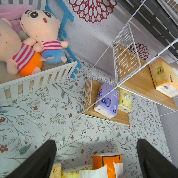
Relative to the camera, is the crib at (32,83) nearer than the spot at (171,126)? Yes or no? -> yes
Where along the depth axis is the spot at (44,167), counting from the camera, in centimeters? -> 8.4 centimeters from the camera.
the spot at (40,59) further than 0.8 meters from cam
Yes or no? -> no
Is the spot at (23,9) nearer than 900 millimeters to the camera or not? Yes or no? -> yes
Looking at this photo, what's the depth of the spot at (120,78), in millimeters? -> It's about 266 millimeters away.
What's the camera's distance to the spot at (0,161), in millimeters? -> I'd say 284 millimeters.
